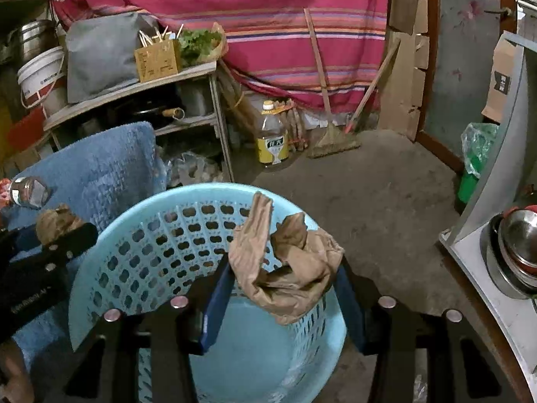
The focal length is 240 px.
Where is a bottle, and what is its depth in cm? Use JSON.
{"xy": [273, 149], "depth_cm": 109.3}
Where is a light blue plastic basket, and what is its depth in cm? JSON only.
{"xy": [262, 372], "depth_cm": 27.8}
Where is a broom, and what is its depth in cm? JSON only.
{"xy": [335, 140], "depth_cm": 128.0}
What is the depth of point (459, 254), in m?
0.56
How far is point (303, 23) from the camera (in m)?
1.02
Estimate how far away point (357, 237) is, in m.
0.84
